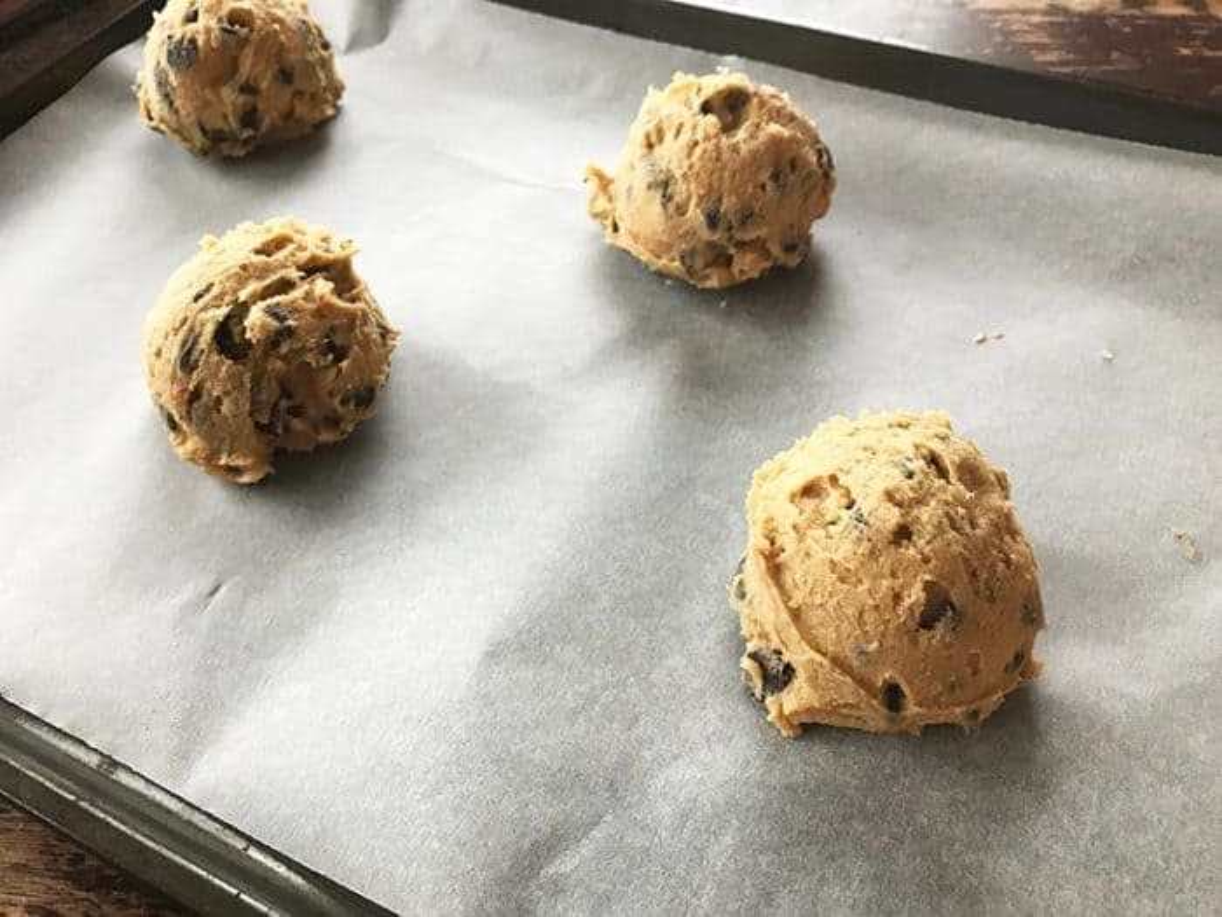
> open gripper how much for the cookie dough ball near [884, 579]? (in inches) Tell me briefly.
For the cookie dough ball near [884, 579], the width is 2.0 inches.
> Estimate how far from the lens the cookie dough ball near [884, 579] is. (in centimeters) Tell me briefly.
In this image, the depth of the cookie dough ball near [884, 579] is roughly 29.6 centimeters.
